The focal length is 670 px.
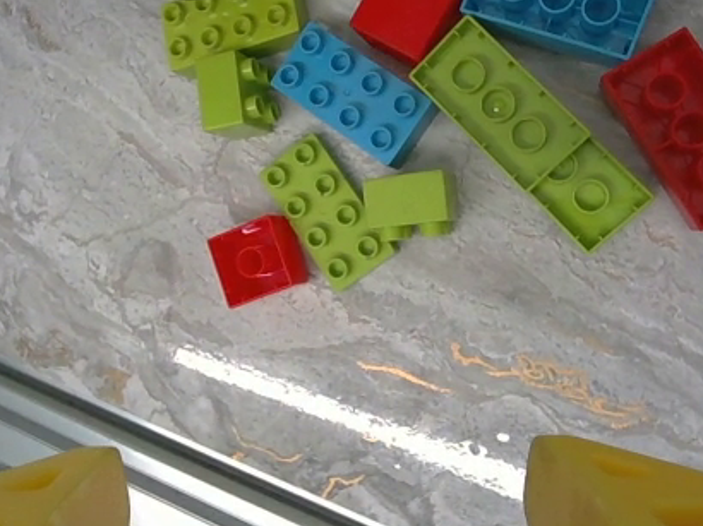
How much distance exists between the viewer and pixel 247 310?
1.011 feet

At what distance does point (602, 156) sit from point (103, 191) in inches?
9.09

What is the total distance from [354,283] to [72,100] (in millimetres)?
175

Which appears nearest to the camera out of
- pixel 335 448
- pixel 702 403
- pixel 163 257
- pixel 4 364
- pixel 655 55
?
pixel 655 55

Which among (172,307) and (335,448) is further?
(172,307)

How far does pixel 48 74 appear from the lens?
335 mm

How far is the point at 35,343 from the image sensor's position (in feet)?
1.131

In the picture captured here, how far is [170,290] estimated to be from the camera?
32.0 centimetres

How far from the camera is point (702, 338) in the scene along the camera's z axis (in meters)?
0.255

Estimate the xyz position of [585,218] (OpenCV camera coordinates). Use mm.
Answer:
(88, -17, 255)

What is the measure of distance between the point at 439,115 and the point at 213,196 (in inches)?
4.36

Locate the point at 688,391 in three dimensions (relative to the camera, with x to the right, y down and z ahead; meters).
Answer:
(0.125, 0.048, 0.258)

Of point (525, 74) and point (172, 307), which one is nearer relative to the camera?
point (525, 74)

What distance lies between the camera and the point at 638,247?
0.851ft

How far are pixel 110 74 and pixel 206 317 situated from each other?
0.131 m

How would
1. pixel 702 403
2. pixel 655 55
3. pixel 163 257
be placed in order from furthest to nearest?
pixel 163 257, pixel 702 403, pixel 655 55

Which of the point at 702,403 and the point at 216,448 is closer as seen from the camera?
the point at 702,403

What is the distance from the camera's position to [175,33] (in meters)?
0.292

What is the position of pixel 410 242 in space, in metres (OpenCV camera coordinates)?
(0.025, -0.009, 0.285)

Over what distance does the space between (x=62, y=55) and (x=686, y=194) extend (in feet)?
0.966

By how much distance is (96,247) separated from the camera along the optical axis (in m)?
0.331

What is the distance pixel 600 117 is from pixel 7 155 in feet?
0.960

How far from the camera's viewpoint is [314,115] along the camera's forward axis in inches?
10.82
